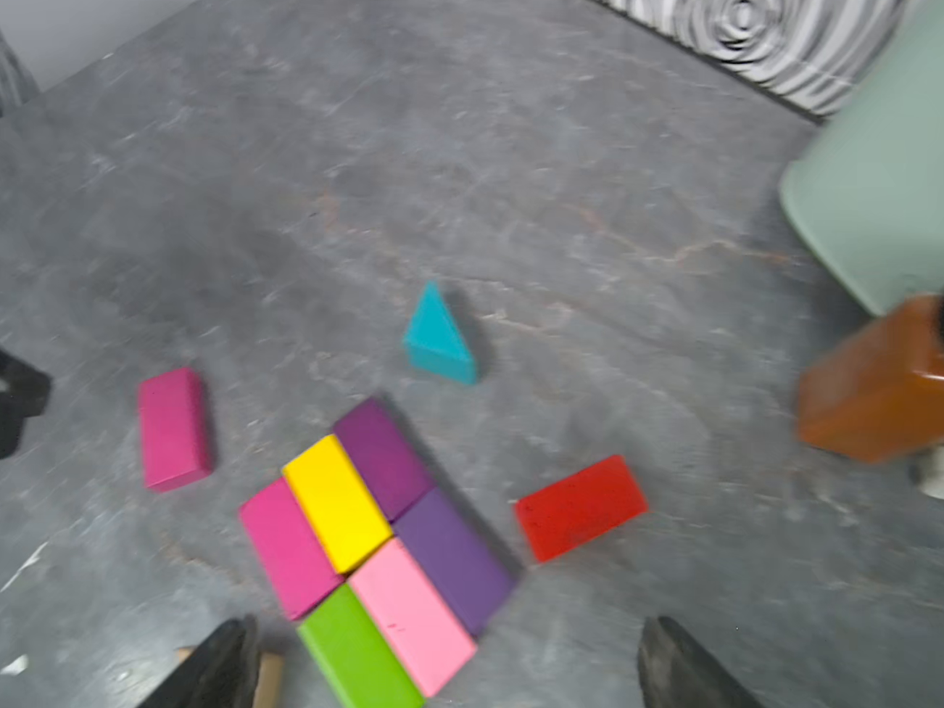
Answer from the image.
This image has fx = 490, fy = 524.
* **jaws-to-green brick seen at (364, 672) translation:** 3.9 cm to the left, 12.5 cm down and 7.5 cm forward
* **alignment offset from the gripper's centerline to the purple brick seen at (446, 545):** 0.3 cm to the left and 9.2 cm down
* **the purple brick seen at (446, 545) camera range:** 23.8 cm
